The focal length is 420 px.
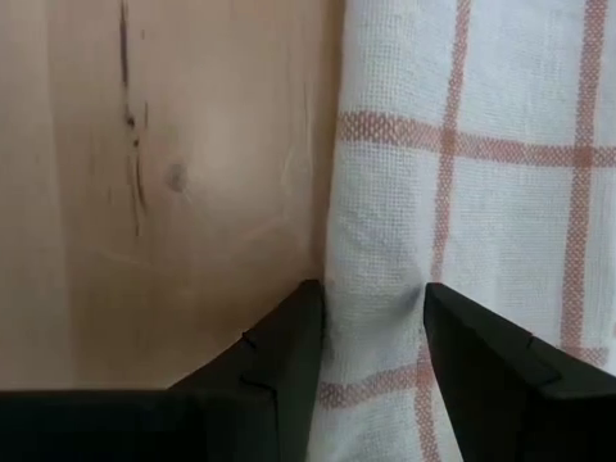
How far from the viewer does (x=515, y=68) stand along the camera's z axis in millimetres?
119

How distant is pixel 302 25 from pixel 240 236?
0.052m

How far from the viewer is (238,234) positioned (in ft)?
0.324

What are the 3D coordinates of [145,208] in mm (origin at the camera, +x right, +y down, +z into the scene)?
(-34, -5, 90)

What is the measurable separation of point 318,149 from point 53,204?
0.058 metres

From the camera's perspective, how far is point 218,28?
0.299 feet

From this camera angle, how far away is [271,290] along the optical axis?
10.3 cm

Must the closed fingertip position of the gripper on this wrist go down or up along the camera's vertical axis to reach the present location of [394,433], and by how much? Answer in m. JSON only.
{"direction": "down", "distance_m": 0.039}

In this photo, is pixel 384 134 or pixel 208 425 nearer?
pixel 208 425

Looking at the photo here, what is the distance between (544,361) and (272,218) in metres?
0.064

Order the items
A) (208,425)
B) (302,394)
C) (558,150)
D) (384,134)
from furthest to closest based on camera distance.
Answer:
(558,150) → (384,134) → (302,394) → (208,425)

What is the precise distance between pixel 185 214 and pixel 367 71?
54 millimetres

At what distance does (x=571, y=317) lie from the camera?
0.442 ft

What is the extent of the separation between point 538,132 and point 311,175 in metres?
0.076

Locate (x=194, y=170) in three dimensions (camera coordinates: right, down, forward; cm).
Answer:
(-2.5, -1.3, 9.3)

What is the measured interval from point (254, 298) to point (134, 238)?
0.100ft

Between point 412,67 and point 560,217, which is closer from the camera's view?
point 412,67

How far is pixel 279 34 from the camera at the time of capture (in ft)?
0.316

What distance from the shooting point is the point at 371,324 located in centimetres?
10.6

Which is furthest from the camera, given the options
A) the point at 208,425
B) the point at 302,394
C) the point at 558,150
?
the point at 558,150

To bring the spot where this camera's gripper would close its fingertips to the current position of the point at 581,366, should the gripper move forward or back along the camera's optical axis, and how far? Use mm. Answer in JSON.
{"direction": "back", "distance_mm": 47}

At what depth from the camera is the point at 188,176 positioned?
9.3cm

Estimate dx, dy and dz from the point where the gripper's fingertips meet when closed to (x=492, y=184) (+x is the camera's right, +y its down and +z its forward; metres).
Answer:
(0.037, -0.033, 0.013)

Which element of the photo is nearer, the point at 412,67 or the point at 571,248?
the point at 412,67

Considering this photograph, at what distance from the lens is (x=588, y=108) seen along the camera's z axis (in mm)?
128

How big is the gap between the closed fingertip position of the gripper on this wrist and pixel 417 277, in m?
0.013

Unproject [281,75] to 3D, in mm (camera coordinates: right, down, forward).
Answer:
(-6, -36, 98)
